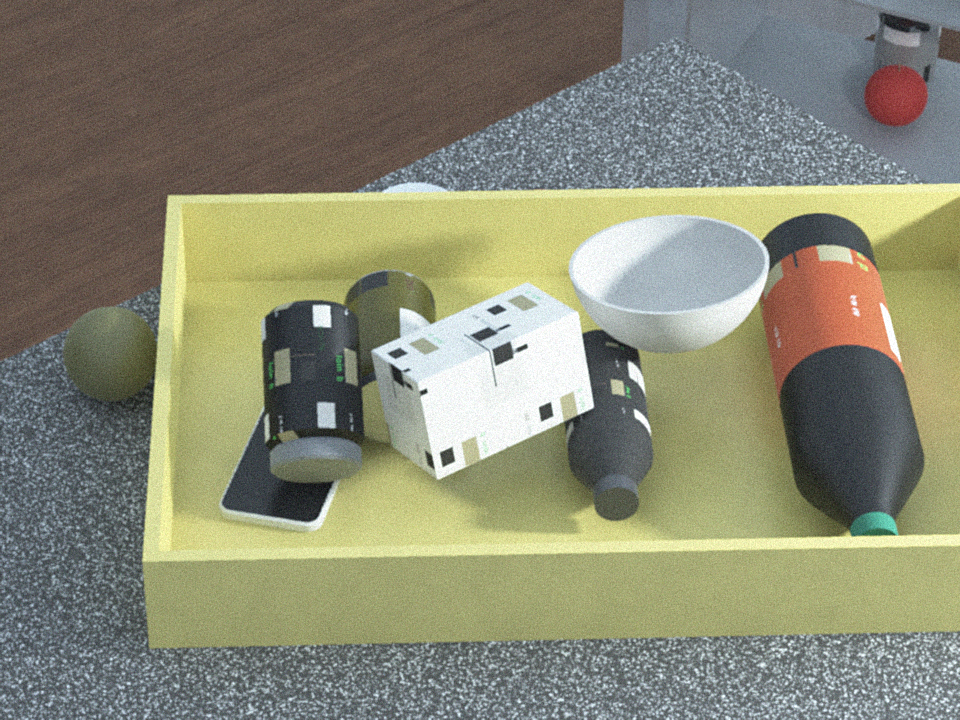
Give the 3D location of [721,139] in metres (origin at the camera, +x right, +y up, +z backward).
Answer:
(0.194, 0.177, -2.359)

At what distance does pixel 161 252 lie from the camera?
12.178 ft

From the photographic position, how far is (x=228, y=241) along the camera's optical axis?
2173 millimetres

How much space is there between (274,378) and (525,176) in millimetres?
419

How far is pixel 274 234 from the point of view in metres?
2.171

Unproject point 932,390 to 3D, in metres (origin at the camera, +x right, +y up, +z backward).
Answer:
(0.324, -0.022, -2.104)

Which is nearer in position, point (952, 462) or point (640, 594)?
point (640, 594)

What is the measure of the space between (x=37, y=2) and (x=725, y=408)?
2.310m

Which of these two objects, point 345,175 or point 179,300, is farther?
point 345,175

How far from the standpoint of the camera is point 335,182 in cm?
383.8

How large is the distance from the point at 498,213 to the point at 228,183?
1.704 metres

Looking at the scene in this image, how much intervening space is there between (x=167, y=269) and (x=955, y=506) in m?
0.576

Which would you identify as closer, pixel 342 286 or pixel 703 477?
pixel 703 477

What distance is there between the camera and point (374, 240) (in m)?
2.179

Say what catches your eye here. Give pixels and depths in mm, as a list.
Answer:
- bowl [669, 280]: 2101 mm
- bottle [611, 428]: 1976 mm

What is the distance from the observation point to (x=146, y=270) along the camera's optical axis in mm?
3681

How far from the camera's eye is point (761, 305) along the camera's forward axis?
2.108 m

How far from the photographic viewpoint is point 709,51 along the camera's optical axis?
356.5cm
